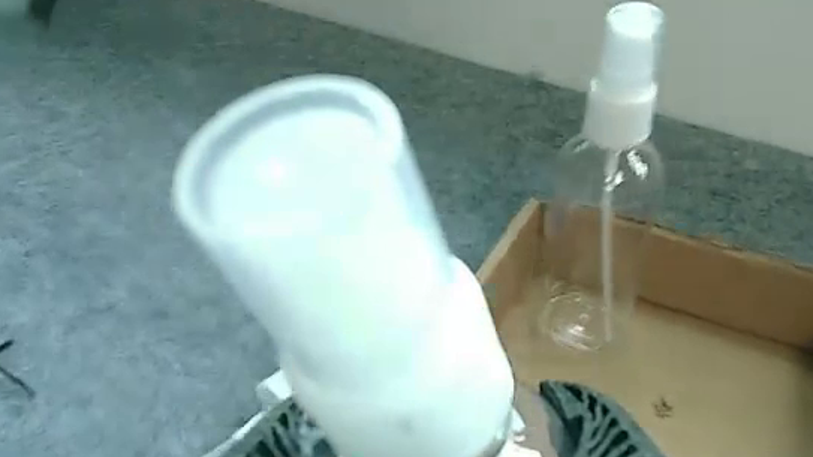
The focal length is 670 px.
Which sits in front relative to the camera, the cardboard box at column 756, row 370 or the bottle at column 607, row 176? the bottle
What width must the gripper clear to close on the bottle at column 607, row 176? 0.040 m
how far is the cardboard box at column 756, row 370 from the bottle at column 607, row 176 in real life 0.116 m
